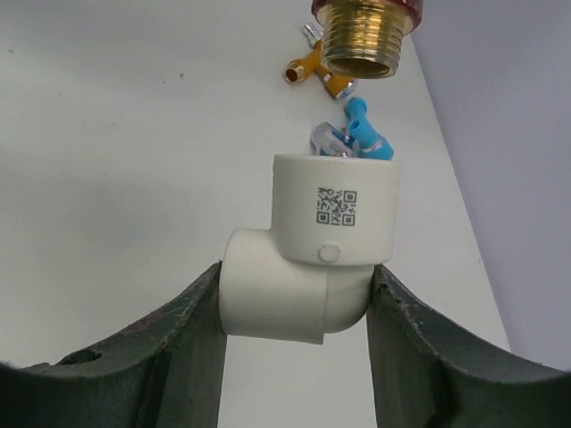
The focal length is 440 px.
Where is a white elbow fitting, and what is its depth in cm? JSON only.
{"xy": [295, 279], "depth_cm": 11.9}
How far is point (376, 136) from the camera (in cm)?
54.1
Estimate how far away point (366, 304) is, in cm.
12.8
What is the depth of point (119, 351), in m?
0.078
